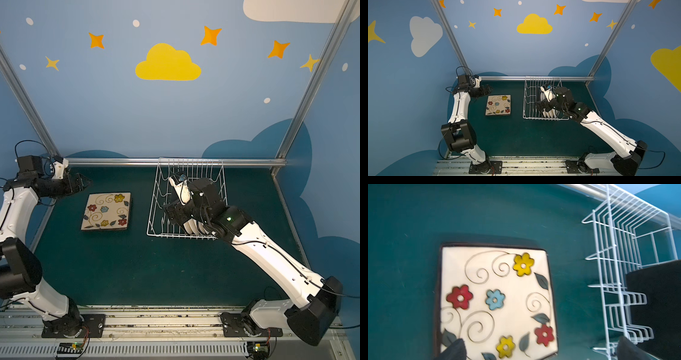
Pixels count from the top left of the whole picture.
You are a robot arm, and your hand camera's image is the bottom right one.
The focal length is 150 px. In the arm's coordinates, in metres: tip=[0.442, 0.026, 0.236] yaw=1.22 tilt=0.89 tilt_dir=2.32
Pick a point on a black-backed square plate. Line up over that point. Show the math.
Black-backed square plate: at (665, 306)
Where the gripper would land: (481, 322)
Gap right in the picture: about 0.372 m
Gap up in the picture: about 0.022 m
Picture right, in the arm's axes = (cos(yaw), sin(yaw)) = (cos(1.22), sin(1.22)) = (0.344, 0.939)
Picture up, in the arm's axes = (-sin(yaw), cos(yaw)) = (-0.939, 0.344)
Move = gap right * picture right + gap up * picture up = 0.372 * (0.344, 0.939) + 0.022 * (-0.939, 0.344) = (0.107, 0.357) m
Target = tip + move = (0.442, 0.026) + (0.107, 0.357) = (0.549, 0.383) m
Length of the move = sqrt(0.107^2 + 0.357^2) = 0.373 m
Lined up before moving (within 0.02 m)? 0.373 >= 0.02, so no
